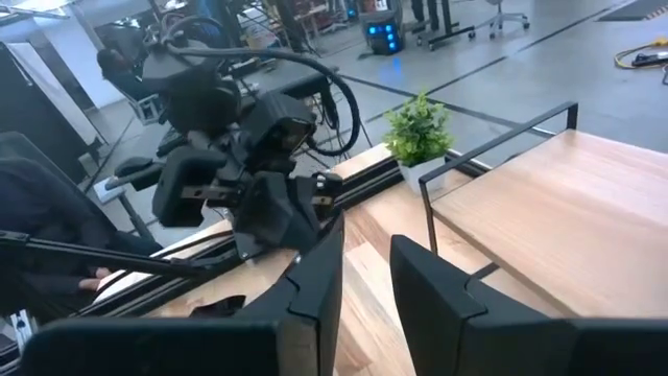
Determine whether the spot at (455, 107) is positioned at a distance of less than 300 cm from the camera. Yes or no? Yes.
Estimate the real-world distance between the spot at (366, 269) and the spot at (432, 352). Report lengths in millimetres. Around 440 mm.
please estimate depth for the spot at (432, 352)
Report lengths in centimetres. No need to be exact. Around 7 cm.
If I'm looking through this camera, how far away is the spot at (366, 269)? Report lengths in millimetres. Around 504 mm.
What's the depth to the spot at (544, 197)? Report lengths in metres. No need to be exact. Around 0.31 m.
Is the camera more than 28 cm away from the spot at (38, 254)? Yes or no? Yes.
